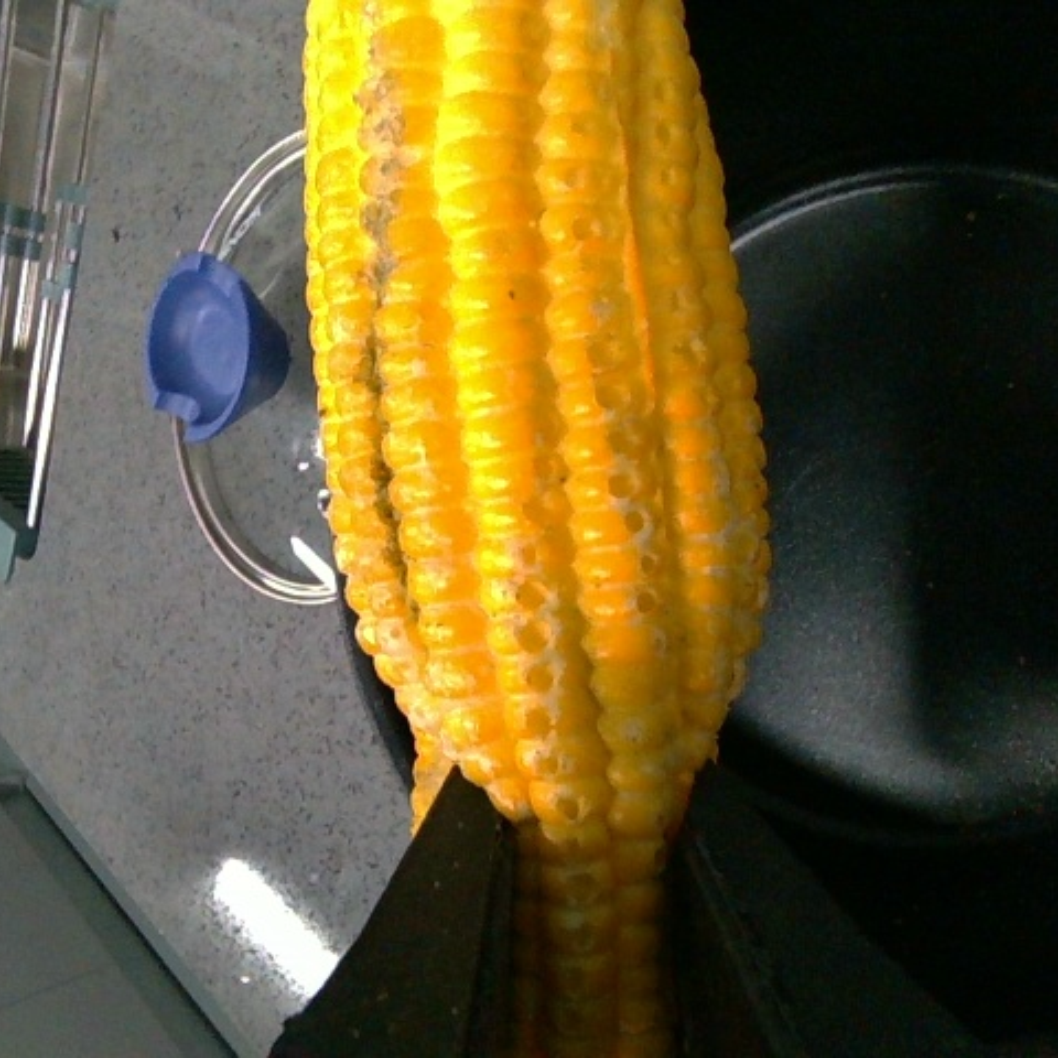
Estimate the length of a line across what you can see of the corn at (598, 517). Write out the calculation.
Real size ≈ 4.4 cm
Edges: (334, 544), (766, 501)
Size in the image = √((766 − 334)² + (544 − 501)²) = 434 px
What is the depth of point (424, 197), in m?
0.080
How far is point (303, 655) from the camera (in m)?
0.323
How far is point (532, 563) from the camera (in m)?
0.078
